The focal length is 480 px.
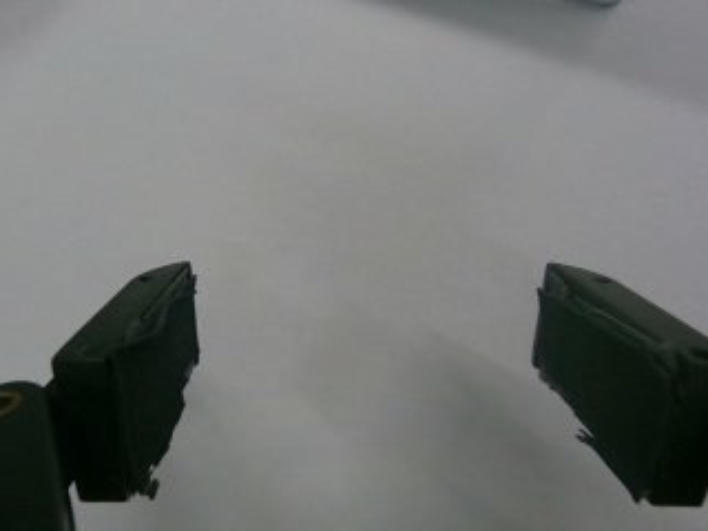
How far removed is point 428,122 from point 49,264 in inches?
5.13

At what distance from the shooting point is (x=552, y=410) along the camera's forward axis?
12.3cm

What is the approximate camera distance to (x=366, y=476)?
0.379 feet

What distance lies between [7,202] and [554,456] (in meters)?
0.18

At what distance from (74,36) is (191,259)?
4.80 inches

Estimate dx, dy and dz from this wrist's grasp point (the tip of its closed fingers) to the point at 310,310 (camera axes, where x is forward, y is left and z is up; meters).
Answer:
(0.022, 0.014, -0.006)

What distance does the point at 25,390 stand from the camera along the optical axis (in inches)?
2.47

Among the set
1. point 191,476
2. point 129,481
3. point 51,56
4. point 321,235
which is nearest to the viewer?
point 129,481

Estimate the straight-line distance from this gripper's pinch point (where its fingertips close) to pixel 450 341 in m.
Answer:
0.03

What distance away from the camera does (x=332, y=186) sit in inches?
6.06

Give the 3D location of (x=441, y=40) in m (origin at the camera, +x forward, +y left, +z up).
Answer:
(0.184, -0.033, 0.085)

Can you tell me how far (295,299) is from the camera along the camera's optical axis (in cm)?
13.6

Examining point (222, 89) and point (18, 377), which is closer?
point (18, 377)

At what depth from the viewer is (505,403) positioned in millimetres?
123

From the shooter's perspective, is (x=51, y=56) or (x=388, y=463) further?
(x=51, y=56)

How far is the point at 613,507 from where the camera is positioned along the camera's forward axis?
113 millimetres

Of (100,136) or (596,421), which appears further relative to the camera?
(100,136)

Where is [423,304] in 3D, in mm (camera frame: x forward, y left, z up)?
(135, -19, -11)

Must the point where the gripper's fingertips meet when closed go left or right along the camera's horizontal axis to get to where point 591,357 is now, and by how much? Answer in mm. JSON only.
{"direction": "right", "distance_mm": 37}

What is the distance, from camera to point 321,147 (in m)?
0.16

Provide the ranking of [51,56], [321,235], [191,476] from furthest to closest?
[51,56] > [321,235] > [191,476]

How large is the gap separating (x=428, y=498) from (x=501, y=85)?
13.7 centimetres

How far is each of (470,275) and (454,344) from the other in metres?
0.02

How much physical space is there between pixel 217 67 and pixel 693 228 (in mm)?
167

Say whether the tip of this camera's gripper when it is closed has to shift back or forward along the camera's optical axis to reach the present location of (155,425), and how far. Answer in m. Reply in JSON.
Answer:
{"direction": "back", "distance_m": 0.038}

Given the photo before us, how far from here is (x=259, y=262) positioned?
0.14 meters

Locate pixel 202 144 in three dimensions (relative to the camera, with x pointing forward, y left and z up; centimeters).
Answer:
(16.2, 5.2, 4.1)
